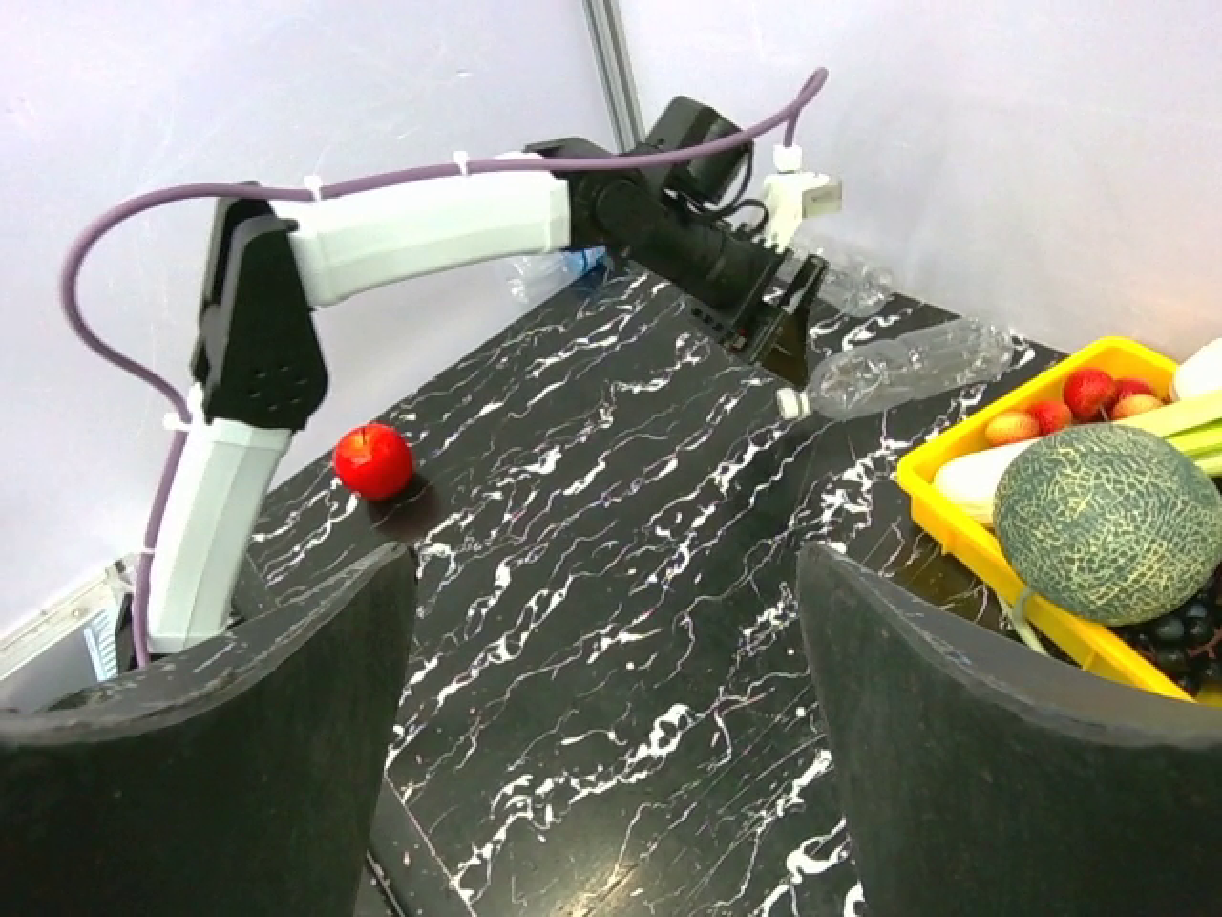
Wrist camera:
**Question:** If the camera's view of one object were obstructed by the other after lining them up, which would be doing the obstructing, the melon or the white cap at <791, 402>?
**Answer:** the melon

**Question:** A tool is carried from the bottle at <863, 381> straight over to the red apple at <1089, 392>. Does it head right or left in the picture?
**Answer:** right

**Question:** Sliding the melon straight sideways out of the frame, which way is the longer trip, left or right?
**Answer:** left

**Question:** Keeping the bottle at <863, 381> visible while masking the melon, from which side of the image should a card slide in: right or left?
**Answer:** right

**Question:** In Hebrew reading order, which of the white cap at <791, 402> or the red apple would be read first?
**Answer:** the red apple

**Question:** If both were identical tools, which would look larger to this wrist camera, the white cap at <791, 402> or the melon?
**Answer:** the melon

